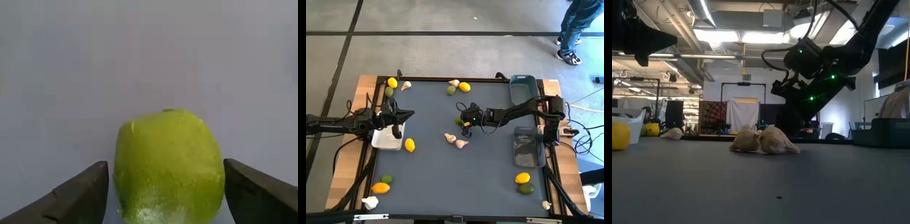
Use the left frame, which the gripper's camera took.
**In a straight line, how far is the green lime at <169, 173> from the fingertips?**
roughly 2.3 centimetres

